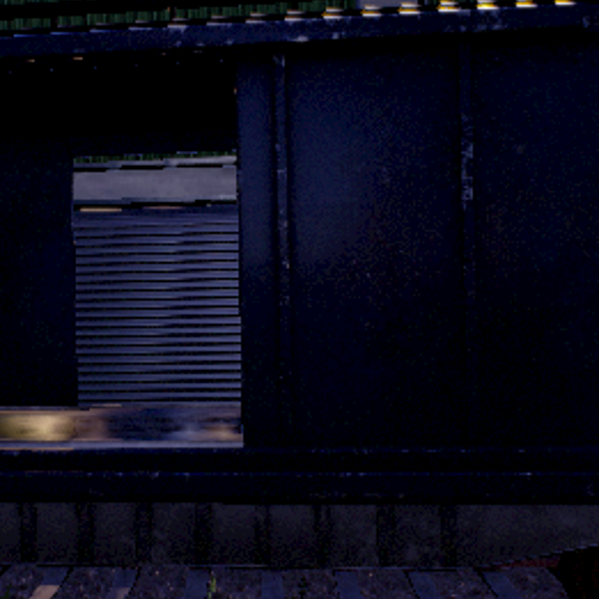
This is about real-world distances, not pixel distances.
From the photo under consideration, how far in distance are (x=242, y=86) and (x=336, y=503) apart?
3.18 metres

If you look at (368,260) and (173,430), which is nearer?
(368,260)

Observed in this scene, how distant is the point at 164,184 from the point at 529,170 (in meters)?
6.20

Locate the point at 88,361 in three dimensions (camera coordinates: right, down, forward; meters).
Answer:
(-3.22, 0.94, 10.69)

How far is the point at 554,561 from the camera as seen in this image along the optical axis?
8.04m

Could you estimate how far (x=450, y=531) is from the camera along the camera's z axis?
18.6 feet

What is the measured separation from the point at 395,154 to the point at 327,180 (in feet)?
1.74

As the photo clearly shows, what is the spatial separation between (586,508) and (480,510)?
0.75 metres

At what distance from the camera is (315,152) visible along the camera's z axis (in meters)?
5.56

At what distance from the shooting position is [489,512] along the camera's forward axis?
5.71 meters

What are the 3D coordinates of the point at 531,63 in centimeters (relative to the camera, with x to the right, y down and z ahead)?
(162, -171, 566)

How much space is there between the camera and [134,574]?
7.45 metres

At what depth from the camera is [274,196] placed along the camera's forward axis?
5.54 meters

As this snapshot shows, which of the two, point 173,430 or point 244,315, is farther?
point 173,430

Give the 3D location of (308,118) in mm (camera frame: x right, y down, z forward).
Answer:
(29, -1348, 5569)

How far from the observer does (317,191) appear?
5556 millimetres

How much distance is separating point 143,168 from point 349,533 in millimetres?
6687

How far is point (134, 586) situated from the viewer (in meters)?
7.29

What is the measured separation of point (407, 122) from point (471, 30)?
743 mm

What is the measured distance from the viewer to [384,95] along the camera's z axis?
560 centimetres
